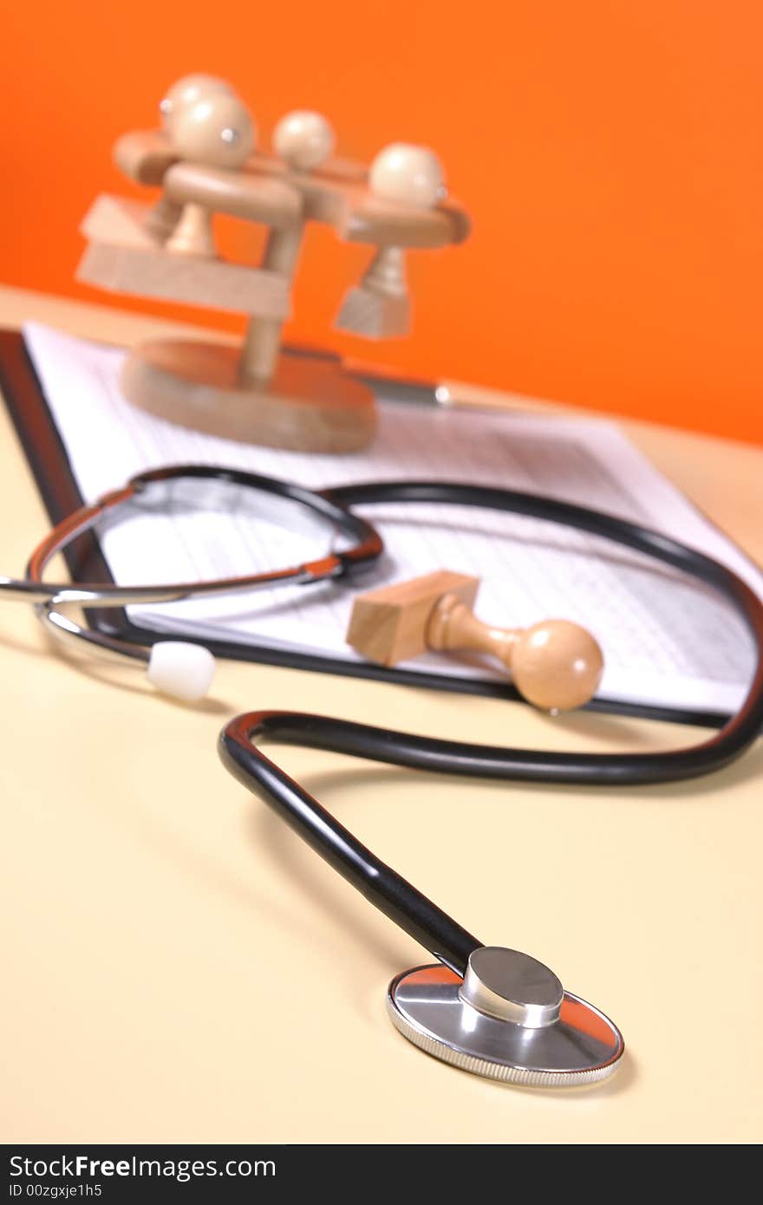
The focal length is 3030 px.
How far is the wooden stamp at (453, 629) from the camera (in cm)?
92.3
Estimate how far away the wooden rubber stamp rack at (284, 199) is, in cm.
115.2
